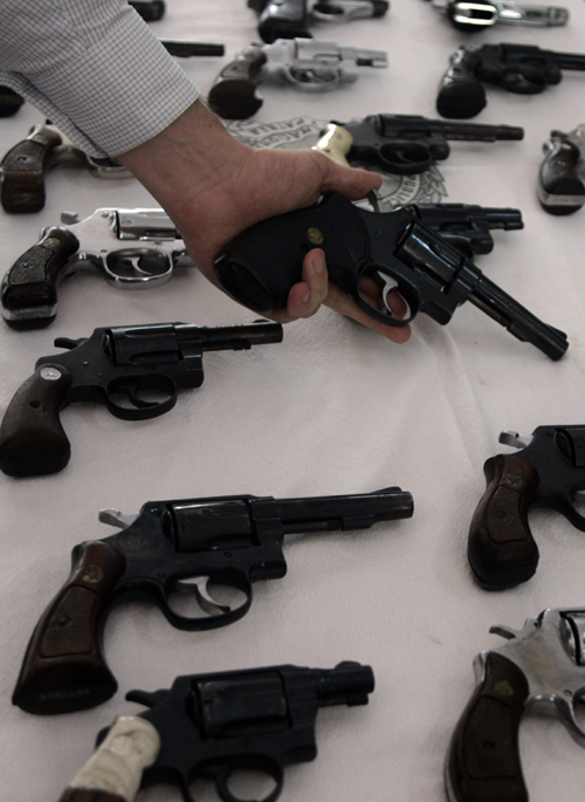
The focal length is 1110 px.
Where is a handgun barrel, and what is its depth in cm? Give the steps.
Position in the image: (343, 511)
Edges: (280, 516), (412, 504)
Size in pixels = sqrt((412 - 280)^2 + (516 - 504)^2) = 133 px
True size: about 7.6 cm
Depth = focal length * true size / size in pixels = 1110 * 7.6 / 133 = 63.4 cm
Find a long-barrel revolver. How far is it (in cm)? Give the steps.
Position in the image: (171, 575)
Edges: (23, 659), (396, 487)
Size in pixels = sqrt((396 - 23)^2 + (659 - 487)^2) = 411 px
True size: about 21.9 cm
Depth = focal length * true size / size in pixels = 1110 * 21.9 / 411 = 59.1 cm
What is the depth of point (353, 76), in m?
1.041
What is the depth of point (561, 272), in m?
0.864
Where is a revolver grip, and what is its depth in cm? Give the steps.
Position in the image: (73, 638)
Edges: (48, 713), (104, 542)
Size in pixels = sqrt((104 - 48)^2 + (713 - 542)^2) = 180 px
True size: about 8.8 cm
Depth = focal length * true size / size in pixels = 1110 * 8.8 / 180 = 54.3 cm
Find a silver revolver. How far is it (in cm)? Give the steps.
Position in the image: (287, 69)
Edges: (210, 90), (383, 50)
Size in pixels = sqrt((383 - 210)^2 + (90 - 50)^2) = 178 px
True size: about 16.3 cm
Depth = focal length * true size / size in pixels = 1110 * 16.3 / 178 = 101.6 cm
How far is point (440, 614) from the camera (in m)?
0.616
